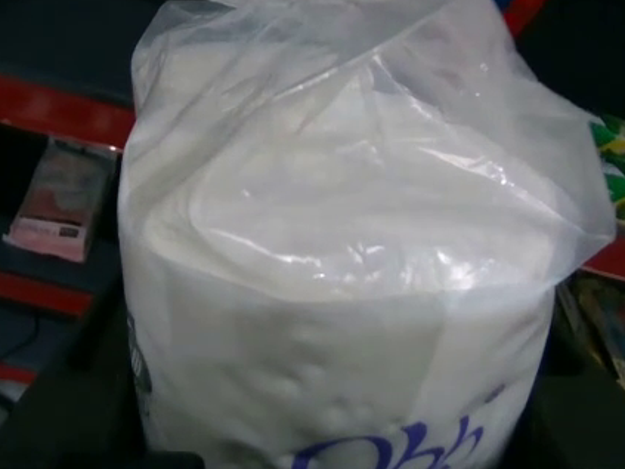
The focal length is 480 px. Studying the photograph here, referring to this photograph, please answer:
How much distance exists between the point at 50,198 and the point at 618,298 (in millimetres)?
977

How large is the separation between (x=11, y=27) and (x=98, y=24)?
7.0 cm

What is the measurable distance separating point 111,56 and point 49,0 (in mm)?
89

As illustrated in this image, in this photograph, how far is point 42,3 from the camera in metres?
0.407

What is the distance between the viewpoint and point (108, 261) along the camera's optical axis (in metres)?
0.737

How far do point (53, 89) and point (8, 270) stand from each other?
452mm

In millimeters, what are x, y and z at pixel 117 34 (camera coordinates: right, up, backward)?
(-170, 173, -409)

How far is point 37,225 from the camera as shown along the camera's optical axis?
708mm

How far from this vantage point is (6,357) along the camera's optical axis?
98.7 cm

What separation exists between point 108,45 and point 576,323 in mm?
826

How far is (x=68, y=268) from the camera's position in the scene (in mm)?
720

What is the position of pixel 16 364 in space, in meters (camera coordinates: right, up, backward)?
(-0.637, -0.280, -0.983)

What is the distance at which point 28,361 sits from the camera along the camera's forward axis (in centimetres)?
99.0

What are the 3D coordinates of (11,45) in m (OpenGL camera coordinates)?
(-0.246, 0.155, -0.376)

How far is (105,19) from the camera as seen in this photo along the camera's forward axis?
41.5 cm

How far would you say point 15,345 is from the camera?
1003 mm

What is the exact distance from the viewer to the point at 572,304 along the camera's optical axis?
0.878 metres

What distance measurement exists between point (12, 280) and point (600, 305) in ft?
3.185
